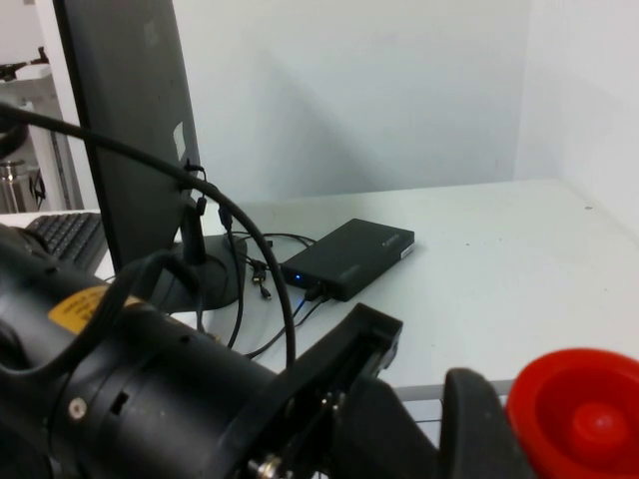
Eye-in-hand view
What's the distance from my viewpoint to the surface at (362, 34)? 114.2 centimeters.
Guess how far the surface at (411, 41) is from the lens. 115.2 centimeters.
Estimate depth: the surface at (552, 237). 94.6 centimeters.
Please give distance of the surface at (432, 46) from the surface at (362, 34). 13.7 centimeters.
